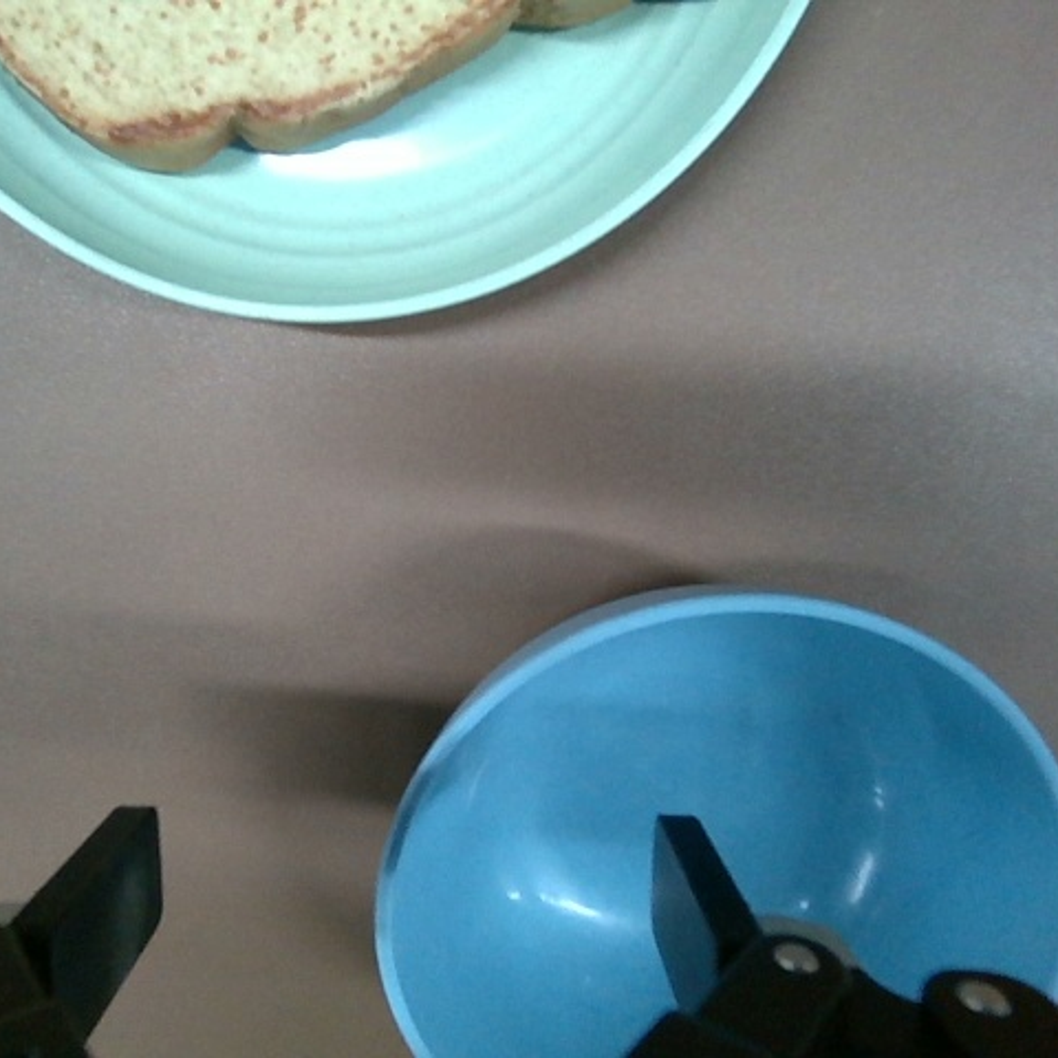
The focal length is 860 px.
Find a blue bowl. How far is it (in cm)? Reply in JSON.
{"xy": [878, 794], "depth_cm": 20.1}
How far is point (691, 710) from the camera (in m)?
0.21
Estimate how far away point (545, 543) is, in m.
0.20
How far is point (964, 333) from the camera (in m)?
0.19
